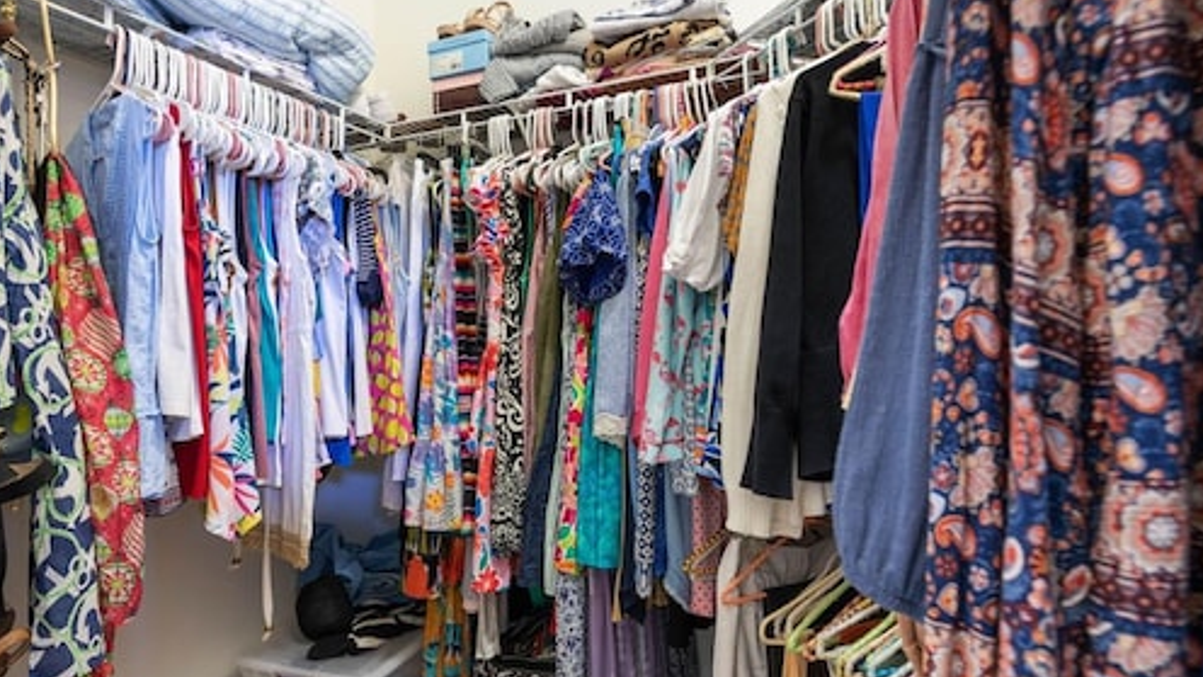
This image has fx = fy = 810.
Question: depth of the surface at column 1058, row 547
(A) 11.8in
(B) 21.9in
Answer: B

Question: Checking: how far is the floral hanging scarf near column 98, row 389 from my camera right now?
(A) 24.1in
(B) 44.2in
(C) 7.1in
(D) 13.1in
Answer: B

Question: What is the depth value of the clothes rod near column 173, row 40?
(A) 111.3in
(B) 58.5in
Answer: B

